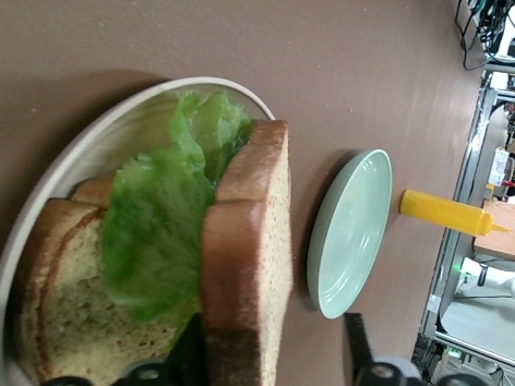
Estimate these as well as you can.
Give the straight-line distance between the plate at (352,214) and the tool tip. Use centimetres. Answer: 35.9 cm
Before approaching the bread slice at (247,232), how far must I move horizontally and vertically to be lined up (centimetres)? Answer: left 0.6 cm / up 4.9 cm
